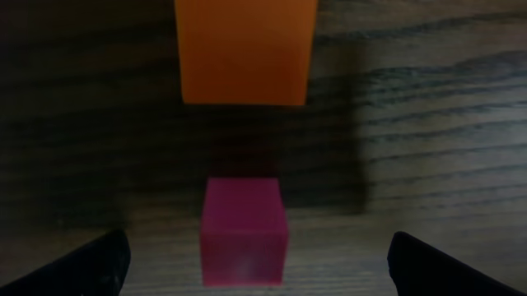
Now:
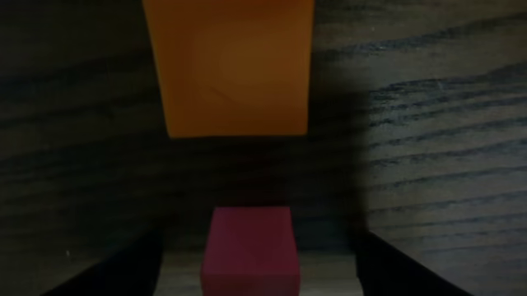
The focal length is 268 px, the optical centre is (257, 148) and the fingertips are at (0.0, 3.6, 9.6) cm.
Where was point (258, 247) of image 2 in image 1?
[252, 212]
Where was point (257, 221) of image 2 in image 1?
[249, 191]
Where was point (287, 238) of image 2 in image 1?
[279, 205]
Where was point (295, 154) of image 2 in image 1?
[287, 129]
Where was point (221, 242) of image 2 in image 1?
[216, 208]
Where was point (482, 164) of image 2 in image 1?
[444, 144]
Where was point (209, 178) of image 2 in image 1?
[204, 150]
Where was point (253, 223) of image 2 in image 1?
[245, 192]
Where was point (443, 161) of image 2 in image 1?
[413, 141]
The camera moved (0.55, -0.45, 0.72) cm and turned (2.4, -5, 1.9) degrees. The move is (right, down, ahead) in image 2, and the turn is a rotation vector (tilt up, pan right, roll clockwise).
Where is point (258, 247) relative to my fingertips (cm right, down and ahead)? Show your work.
Same point in image 1: (252, 212)
Lens distortion: small
Corrected for the turn = (252, 212) rotated by (-2.4, 5, -1.9) degrees = (278, 224)
Shift in y = 224 − 247 = -23 px
Pixels from centre = 224 − 148 = 76 px
Depth = (focal length × move down − pixels from centre × move ahead) ÷ shift = (268 × (-0.45) − 76 × 0.72) ÷ (-23) = (-120.6 − 54.72) ÷ (-23) = -175.32 ÷ (-23) = 7.6 cm
Right of the camera = (x − centre x) × depth ÷ focal length = (258 − 257) × 7.6 ÷ 268 = 0.0 cm
Down from the camera = (y − centre y) × depth ÷ focal length = (247 − 148) × 7.6 ÷ 268 = 2.8 cm
Offset = (right, down, depth) − fingertips = (0.0, 2.8, 7.6) − (0.0, 3.6, 9.6) = (0.0, -0.8, -2.0) cm
Between the fingers? maybe
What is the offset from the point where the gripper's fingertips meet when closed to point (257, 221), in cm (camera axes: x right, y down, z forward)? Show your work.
Same point in image 1: (249, 191)
Lens distortion: small
Corrected for the turn = (249, 191) rotated by (-2.4, 5, -1.9) degrees = (274, 203)
Shift in y = 203 − 221 = -18 px
Pixels from centre = 203 − 148 = 55 px
Depth = (focal length × move down − pixels from centre × move ahead) ÷ shift = (268 × (-0.45) − 55 × 0.72) ÷ (-18) = (-120.6 − 39.6) ÷ (-18) = -160.2 ÷ (-18) = 8.9 cm
Right of the camera = (x − centre x) × depth ÷ focal length = (257 − 257) × 8.9 ÷ 268 = 0.0 cm
Down from the camera = (y − centre y) × depth ÷ focal length = (221 − 148) × 8.9 ÷ 268 = 2.4 cm
Offset = (right, down, depth) − fingertips = (0.0, 2.4, 8.9) − (0.0, 3.6, 9.6) = (0.0, -1.2, -0.7) cm
Between the fingers? maybe
